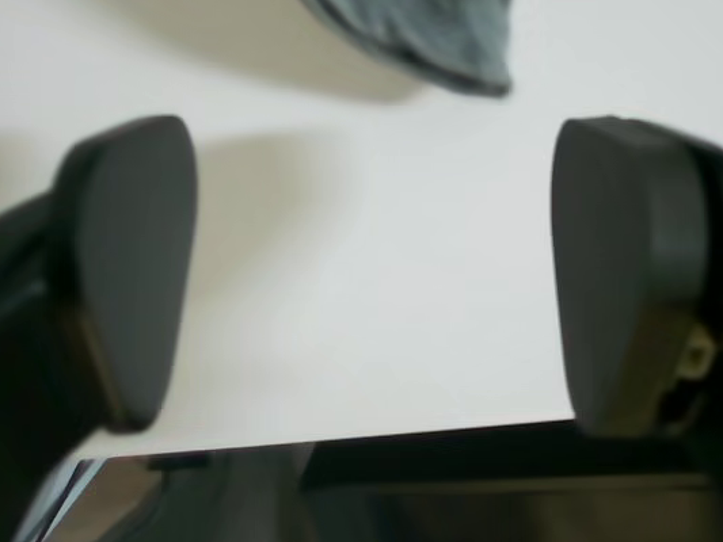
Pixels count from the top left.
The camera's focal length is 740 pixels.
Operator: Can you tell if point (x=328, y=44) is closer to the camera than point (x=670, y=359)? Write 1 for yes and 0 for no.
Robot: 0
Operator: What's the as-the-crow-flies distance from point (x=117, y=369) to point (x=670, y=359)?
Robot: 2.5 inches
Operator: Tell me which of point (x=368, y=216) and point (x=125, y=267) sits nearer to the lens.
Robot: point (x=125, y=267)
Operator: How far is point (x=456, y=58) from where the picture was taken?
Robot: 5.8 inches
Operator: What is the distance between point (x=328, y=44) and point (x=456, y=58), measured point to point?
Robot: 1.2 inches
Operator: What's the camera depth reading for point (x=117, y=369)?
Robot: 3.6 inches
Operator: how far is it point (x=125, y=267) to point (x=368, y=216)
Robot: 3.7 inches
